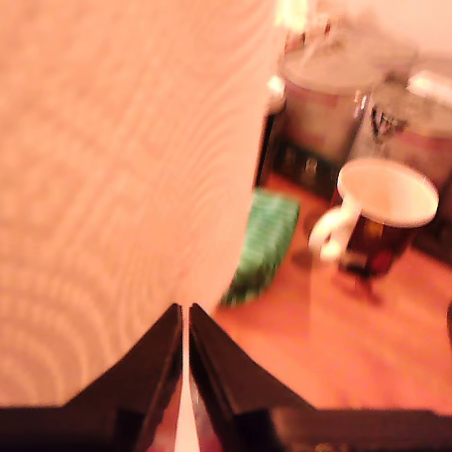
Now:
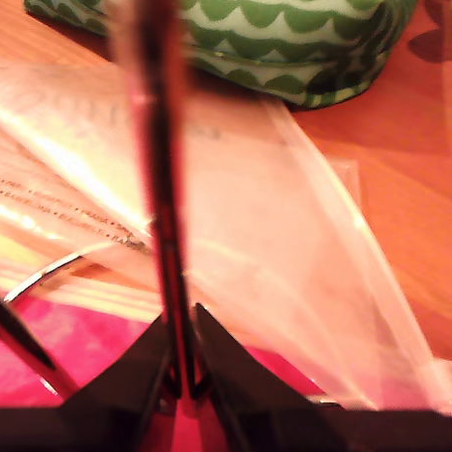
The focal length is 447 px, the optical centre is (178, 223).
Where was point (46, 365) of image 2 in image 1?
out of view
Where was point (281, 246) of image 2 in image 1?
hidden
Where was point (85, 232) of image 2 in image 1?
hidden
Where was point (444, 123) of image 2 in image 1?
[308, 315]
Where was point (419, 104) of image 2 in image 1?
[295, 302]
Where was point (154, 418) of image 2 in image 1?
on the gripper
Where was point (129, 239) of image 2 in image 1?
hidden
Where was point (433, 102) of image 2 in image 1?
[303, 300]
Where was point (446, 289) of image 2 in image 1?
hidden
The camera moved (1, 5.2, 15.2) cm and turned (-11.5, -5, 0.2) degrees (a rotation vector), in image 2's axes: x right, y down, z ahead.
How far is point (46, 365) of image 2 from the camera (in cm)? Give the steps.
Same point in image 1: out of view, so can't triangulate
Depth ≈ 15.3 cm
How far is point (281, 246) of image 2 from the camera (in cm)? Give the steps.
Same point in image 1: hidden, so can't triangulate
Depth ≈ 18.3 cm
